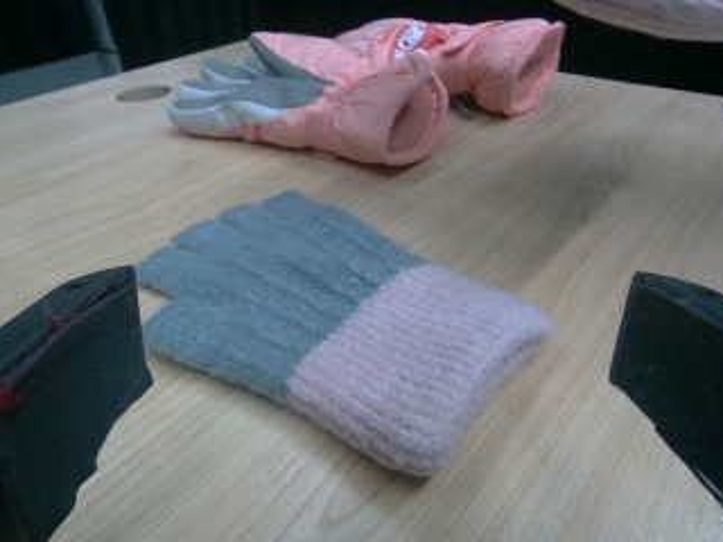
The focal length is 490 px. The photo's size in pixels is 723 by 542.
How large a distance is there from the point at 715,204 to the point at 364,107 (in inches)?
7.40

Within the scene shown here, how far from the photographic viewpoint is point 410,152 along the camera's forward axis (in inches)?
11.46

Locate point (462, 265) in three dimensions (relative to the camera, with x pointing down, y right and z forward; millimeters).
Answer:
(-2, 44, 219)

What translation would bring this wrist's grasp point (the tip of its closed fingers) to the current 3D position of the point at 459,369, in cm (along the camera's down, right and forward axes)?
(2.1, 2.6, 3.1)

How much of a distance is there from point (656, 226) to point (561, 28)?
0.192m

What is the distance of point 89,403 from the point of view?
0.243 ft

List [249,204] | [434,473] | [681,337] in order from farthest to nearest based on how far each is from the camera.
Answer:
[249,204] → [434,473] → [681,337]

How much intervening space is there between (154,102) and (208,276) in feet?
0.944

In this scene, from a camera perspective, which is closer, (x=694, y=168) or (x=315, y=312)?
(x=315, y=312)

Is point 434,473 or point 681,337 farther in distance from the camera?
point 434,473

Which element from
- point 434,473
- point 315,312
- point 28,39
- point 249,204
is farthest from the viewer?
point 28,39

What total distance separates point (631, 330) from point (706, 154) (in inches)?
11.23

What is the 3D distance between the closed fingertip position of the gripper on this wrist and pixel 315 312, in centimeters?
6.8

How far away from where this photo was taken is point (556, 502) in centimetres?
13.3

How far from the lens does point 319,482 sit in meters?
0.137

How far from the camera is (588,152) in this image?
31.2 cm

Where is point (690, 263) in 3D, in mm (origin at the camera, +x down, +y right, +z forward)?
(-3, 141, 218)

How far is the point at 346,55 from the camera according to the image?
0.340m

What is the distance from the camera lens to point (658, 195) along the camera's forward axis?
0.267 metres

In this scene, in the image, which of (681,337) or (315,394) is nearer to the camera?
(681,337)

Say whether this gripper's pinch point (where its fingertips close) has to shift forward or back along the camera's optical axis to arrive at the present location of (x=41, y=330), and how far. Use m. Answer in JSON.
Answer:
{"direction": "back", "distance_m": 0.047}

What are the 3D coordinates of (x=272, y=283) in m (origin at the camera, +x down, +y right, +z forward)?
(0.005, -0.036, 0.192)

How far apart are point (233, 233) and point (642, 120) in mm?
301

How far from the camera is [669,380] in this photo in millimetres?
80

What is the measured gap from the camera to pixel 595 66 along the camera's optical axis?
0.482 m

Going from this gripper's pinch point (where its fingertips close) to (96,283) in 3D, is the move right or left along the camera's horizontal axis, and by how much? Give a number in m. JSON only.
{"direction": "left", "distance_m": 0.049}

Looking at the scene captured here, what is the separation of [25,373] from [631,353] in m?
0.094
